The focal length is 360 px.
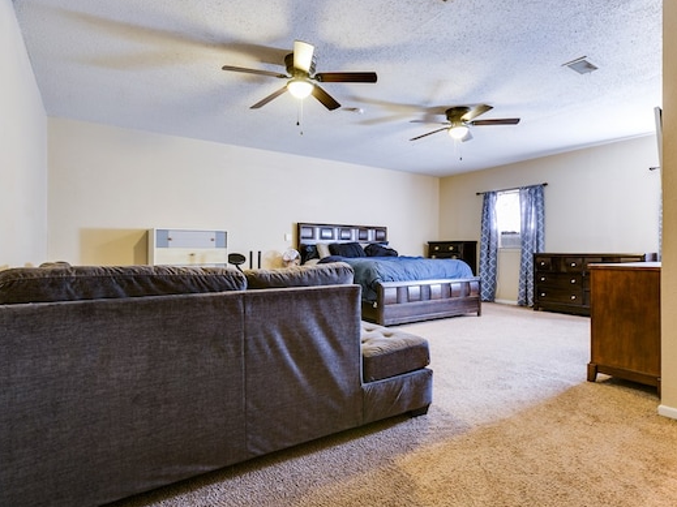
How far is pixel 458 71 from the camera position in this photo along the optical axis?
135 inches

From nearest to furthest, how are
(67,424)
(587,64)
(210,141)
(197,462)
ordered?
(67,424) → (197,462) → (587,64) → (210,141)

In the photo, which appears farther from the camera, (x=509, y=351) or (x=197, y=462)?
(x=509, y=351)

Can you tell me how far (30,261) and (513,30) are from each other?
186 inches

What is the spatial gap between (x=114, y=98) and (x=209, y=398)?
3939mm

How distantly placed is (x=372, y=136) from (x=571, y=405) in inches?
165

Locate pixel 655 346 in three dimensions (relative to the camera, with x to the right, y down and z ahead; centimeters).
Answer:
(218, 64, 257)

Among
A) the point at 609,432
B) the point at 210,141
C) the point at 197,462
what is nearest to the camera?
the point at 197,462

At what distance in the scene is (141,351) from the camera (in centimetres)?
142

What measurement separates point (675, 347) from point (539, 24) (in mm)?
2383

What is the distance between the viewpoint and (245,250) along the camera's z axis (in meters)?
5.99

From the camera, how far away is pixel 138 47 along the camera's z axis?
2.98 m

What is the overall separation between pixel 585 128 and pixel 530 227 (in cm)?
208

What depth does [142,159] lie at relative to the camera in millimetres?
5092

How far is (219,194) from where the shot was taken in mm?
5711

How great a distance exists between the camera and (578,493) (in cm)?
156

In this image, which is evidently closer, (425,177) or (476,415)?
(476,415)

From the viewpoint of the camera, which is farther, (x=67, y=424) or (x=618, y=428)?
(x=618, y=428)

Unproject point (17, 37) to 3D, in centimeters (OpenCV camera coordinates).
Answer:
(-238, -160, 258)

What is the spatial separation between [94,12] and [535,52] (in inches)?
137

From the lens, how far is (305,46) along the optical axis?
265 cm

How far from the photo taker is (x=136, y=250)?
5.09m

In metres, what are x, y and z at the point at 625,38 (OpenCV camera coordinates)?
(2.28, -1.72, 2.92)
